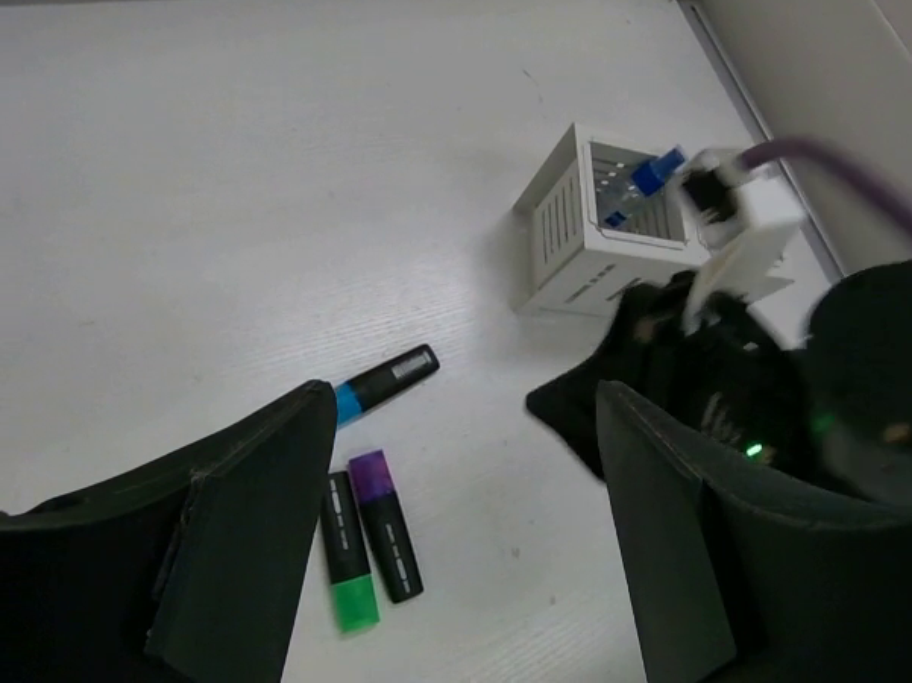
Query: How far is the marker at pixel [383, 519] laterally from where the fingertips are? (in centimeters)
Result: 6.7 centimeters left
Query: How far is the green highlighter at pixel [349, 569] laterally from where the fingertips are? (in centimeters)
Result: 8.6 centimeters left
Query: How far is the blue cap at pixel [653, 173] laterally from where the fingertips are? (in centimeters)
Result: 13.4 centimeters right
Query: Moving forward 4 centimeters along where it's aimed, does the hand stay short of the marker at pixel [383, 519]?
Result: yes
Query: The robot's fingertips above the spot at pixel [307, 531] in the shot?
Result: yes
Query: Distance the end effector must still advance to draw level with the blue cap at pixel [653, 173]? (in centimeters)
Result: 29.3 centimeters
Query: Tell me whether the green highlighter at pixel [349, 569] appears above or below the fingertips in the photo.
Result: below
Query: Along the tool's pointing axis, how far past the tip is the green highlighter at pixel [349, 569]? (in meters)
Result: 0.042 meters
